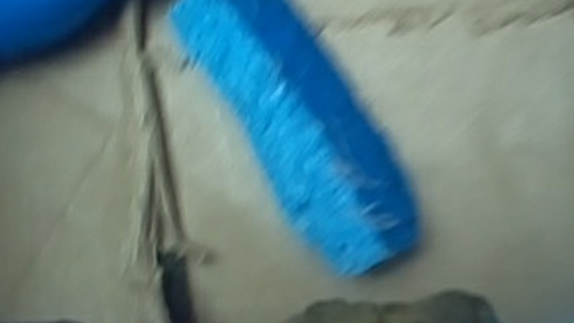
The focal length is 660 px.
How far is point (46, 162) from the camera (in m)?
0.163
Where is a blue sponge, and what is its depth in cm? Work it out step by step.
Position in the image: (339, 184)
Opposite edges: (251, 142), (345, 85)
Apparent span = √((345 - 251)² + (142 - 85)²) = 110 px
True span ≈ 2.2 cm
Distance from the camera = focal length · true span / apparent span = 660 · 2.2 / 110 = 13.2 cm
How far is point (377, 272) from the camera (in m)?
0.154
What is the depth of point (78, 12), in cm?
14.8
